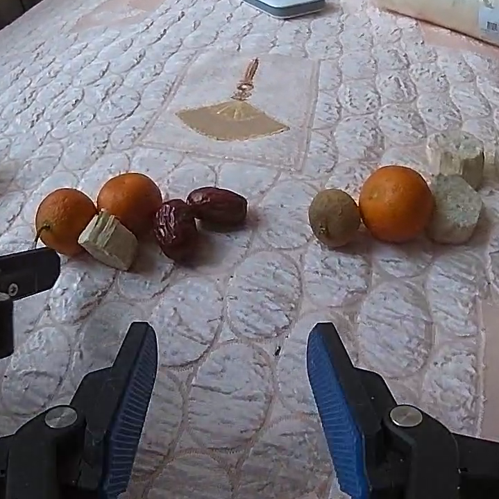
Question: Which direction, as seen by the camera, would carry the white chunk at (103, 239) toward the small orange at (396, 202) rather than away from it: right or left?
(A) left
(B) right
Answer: (B) right

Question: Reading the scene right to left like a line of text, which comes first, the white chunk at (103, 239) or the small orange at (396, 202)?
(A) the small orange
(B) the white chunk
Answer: (A) the small orange

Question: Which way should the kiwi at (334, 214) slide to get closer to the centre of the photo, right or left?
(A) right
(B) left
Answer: (B) left

